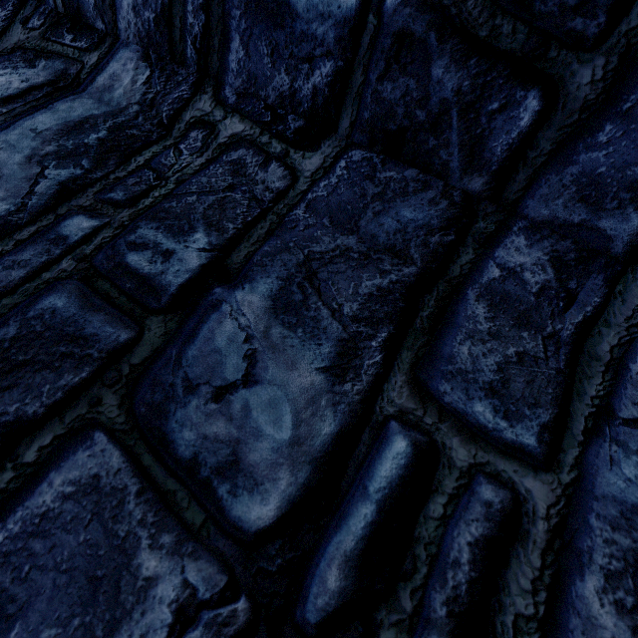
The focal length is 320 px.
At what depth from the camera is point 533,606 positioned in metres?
0.65

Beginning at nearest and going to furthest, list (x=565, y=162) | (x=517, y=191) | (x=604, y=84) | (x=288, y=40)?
(x=604, y=84)
(x=565, y=162)
(x=517, y=191)
(x=288, y=40)

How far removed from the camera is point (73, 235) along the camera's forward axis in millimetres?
1064

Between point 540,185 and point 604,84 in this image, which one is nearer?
point 604,84

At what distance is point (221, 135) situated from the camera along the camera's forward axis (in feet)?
4.26

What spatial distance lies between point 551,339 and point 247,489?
943 mm

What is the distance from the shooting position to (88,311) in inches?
36.6

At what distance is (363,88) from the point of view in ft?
3.57

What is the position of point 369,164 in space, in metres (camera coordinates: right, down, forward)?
(0.18, -0.56, 1.16)

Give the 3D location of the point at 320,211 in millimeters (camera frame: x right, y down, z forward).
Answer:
(5, -390, 1160)

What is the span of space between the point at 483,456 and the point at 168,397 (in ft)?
2.64

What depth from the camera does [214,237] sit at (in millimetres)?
1086

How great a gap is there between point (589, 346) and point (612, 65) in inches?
28.2

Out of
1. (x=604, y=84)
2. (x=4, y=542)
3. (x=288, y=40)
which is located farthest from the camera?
(x=288, y=40)

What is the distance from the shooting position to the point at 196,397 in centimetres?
82

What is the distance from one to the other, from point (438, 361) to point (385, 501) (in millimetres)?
391

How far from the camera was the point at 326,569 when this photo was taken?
66 cm

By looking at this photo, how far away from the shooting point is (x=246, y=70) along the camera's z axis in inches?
49.8

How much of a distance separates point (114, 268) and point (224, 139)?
690 mm

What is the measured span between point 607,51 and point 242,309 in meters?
1.11

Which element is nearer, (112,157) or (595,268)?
(595,268)

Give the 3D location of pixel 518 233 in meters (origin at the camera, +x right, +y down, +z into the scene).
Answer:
(0.64, -0.27, 1.02)
